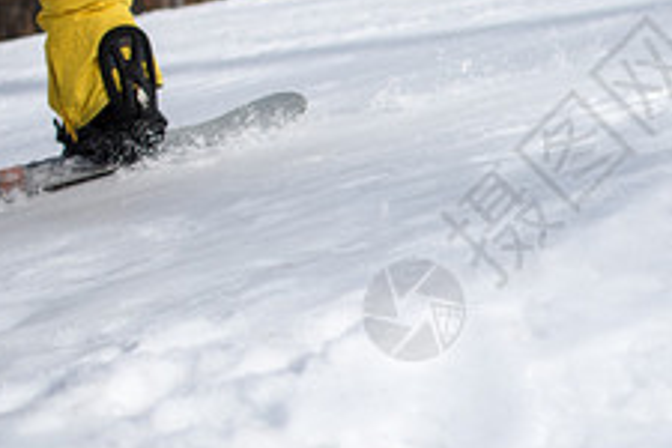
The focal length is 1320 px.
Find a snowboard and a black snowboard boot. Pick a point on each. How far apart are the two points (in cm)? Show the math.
Snowboard: pixel (97, 171), depth ≈ 275.8 cm
Black snowboard boot: pixel (126, 106), depth ≈ 274.0 cm
Offset across the image ≈ 15.2 cm
Depth offset = 275.8 − 274.0 = 1.8 cm
Straight-line distance = √(offset across the image² + depth offset²) = √(15.2² + 1.8²) = 15.3 cm
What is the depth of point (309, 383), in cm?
170.1
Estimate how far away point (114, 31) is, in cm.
274.4
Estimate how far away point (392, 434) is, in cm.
162.3
